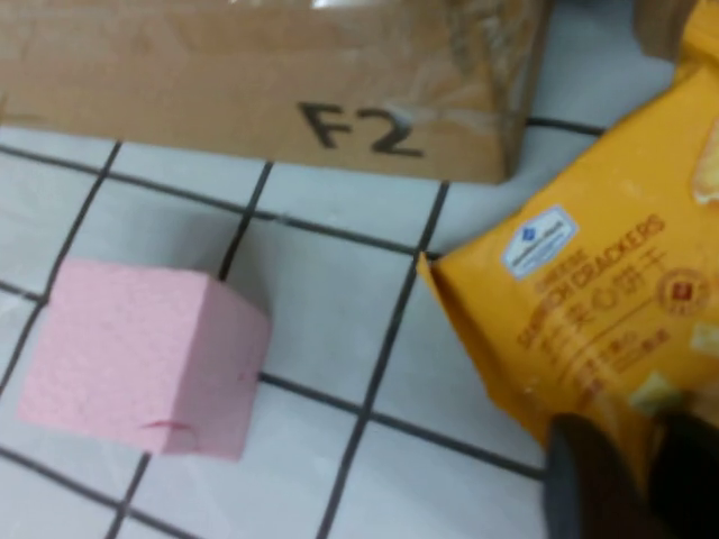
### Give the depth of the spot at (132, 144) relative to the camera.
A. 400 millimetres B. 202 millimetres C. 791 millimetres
B.

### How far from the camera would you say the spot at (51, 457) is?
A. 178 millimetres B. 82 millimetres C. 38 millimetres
A.

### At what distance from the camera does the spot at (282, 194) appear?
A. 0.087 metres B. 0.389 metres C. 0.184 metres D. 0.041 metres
C.

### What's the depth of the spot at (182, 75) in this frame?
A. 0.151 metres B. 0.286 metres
A.

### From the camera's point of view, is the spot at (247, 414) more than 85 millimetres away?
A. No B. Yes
B.

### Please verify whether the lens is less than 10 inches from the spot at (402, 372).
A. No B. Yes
B.

